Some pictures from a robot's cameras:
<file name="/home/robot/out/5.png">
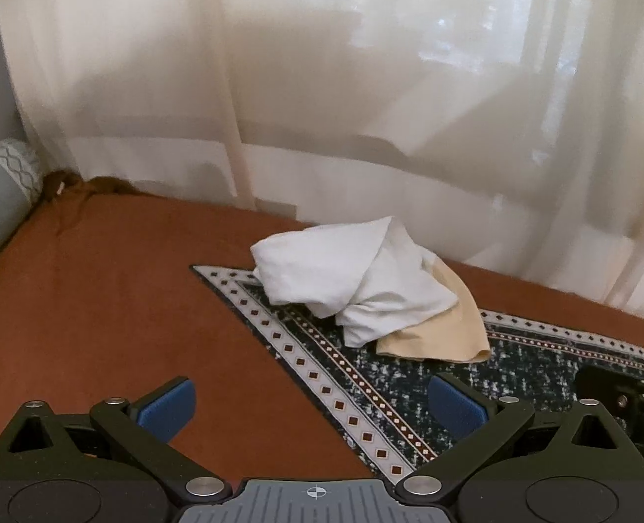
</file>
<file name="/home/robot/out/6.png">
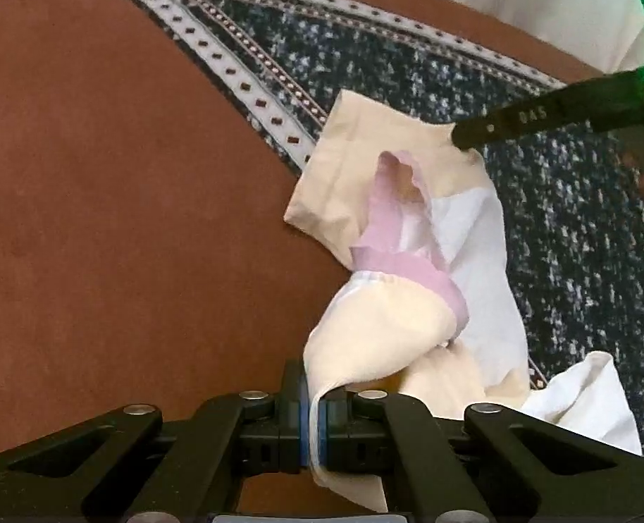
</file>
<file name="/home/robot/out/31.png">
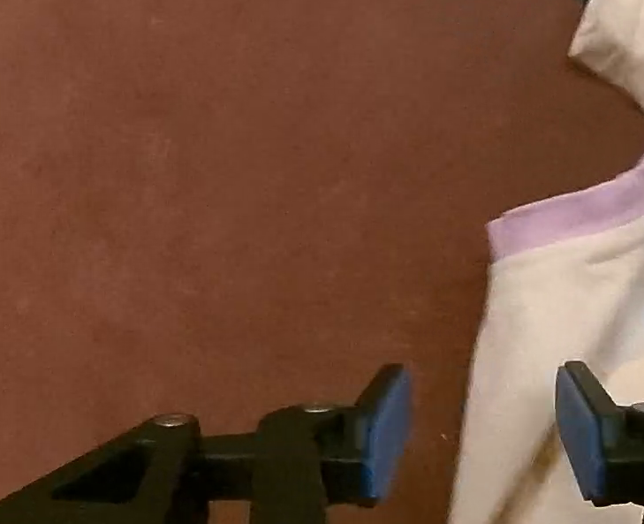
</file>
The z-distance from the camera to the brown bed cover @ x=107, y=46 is twenty-seven centimetres.
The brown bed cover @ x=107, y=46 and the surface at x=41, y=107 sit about four centimetres from each other.
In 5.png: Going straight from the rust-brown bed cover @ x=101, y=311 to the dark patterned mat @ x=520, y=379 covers fifty centimetres.
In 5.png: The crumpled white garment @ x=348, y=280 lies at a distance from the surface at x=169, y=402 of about twenty-eight centimetres.
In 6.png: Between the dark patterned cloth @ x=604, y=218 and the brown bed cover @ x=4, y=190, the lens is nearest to the brown bed cover.
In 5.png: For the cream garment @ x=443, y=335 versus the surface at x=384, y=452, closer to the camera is the surface at x=384, y=452.
